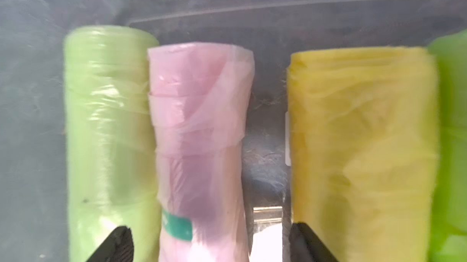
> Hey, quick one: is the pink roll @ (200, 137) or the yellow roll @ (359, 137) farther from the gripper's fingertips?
yellow roll
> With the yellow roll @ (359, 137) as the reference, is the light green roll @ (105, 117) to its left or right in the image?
left
